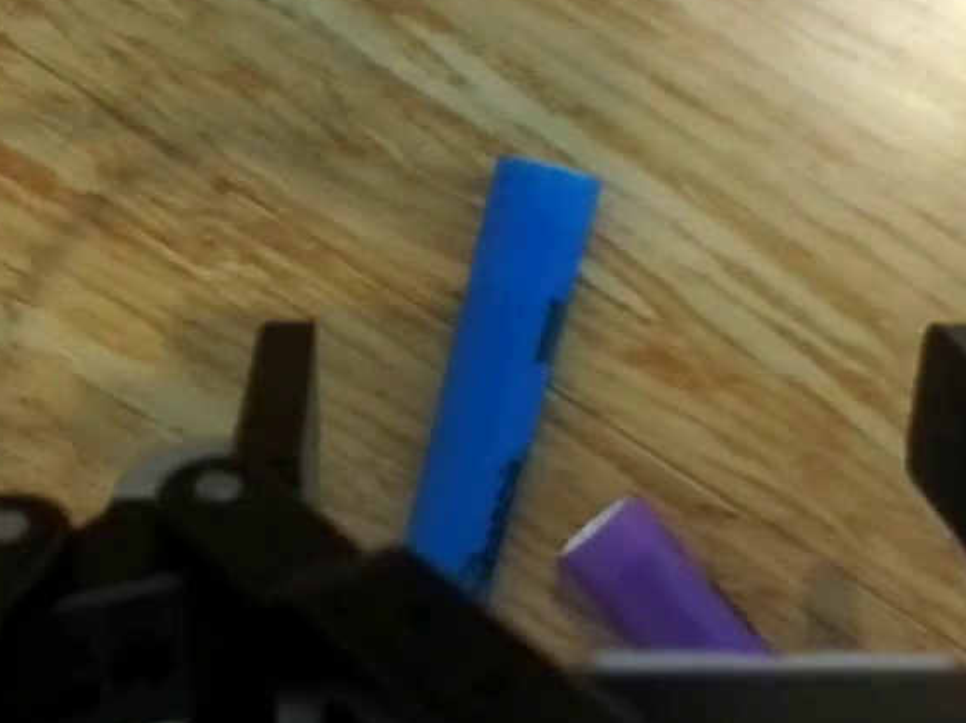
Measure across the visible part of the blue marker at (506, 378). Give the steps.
Physical span ≈ 1.6 cm
Endpoints: (449, 364), (544, 388)
Span in pixels = sqrt((544 - 449)^2 + (388 - 364)^2) = 98 px
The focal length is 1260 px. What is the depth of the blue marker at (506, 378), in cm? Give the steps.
Depth = focal length * physical span / span in pixels = 1260 * 1.6 / 98 = 20.6 cm
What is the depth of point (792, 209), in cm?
21.6
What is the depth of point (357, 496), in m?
0.24
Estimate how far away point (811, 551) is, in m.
0.21
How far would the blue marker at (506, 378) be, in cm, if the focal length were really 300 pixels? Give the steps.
Depth = focal length * physical span / span in pixels = 300 * 1.6 / 98 = 4.9 cm
